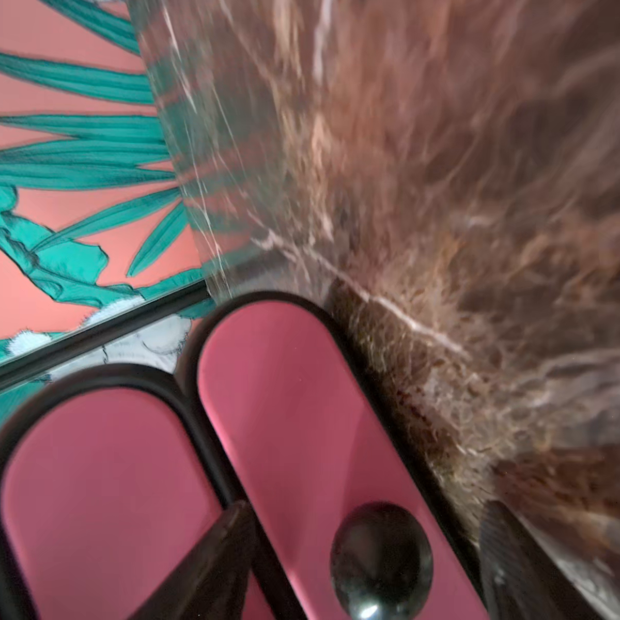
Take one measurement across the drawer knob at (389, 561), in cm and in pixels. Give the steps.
Real size ≈ 3.0 cm
Edges: (330, 561), (433, 561)
Size in pixels = 433 - 330 = 103 px
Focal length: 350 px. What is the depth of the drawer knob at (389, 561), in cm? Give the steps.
Distance from the camera = focal length · real size / size in pixels = 350 · 3.0 / 103 = 10.2 cm
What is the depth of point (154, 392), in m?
0.120
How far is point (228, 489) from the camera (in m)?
0.116
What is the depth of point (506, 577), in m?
0.078
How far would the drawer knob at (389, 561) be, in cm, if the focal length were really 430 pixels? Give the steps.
Distance from the camera = focal length · real size / size in pixels = 430 · 3.0 / 103 = 12.5 cm
